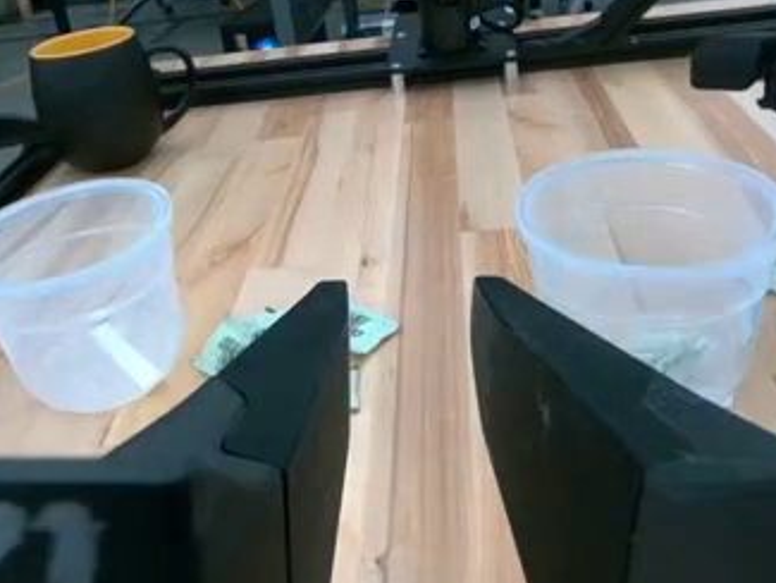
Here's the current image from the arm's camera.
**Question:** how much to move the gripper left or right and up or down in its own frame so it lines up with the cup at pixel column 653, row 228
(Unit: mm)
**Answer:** 119 millimeters right; 75 millimeters down

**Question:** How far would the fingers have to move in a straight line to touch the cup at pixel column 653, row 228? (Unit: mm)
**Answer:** 249 millimeters

